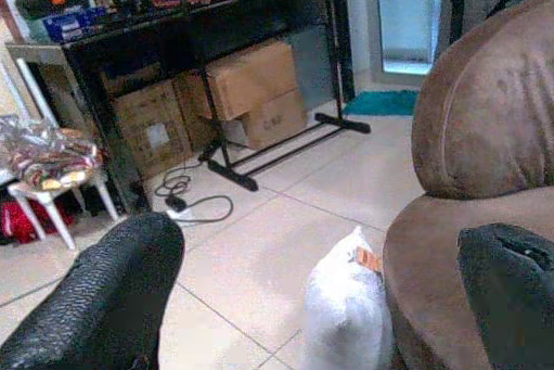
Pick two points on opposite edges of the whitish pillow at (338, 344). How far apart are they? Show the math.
Actual size ≈ 13.9 cm
Edges: (305, 343), (392, 347)
Apparent size = √((392 − 305)² + (347 − 343)²) = 87 px
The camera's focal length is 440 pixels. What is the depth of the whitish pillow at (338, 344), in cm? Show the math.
Distance = focal length × actual size / apparent size = 440 × 13.9 / 87 = 70.3 cm
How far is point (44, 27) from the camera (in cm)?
167.5
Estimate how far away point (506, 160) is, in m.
0.789
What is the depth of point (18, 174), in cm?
150.2
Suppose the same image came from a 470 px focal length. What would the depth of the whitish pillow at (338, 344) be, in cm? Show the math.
Distance = focal length × actual size / apparent size = 470 × 13.9 / 87 = 75.1 cm
